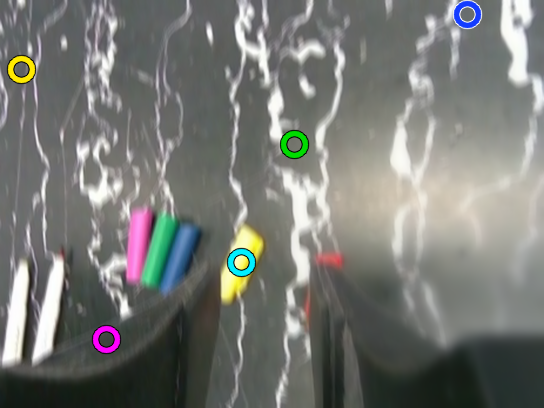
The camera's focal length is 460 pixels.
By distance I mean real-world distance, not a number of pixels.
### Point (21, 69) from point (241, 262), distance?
About 20.2 cm.

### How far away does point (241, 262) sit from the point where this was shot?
About 25.1 cm.

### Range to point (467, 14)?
About 23.8 cm.

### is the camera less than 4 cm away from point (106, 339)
No.

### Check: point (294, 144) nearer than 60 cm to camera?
Yes.

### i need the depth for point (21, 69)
About 31.4 cm.

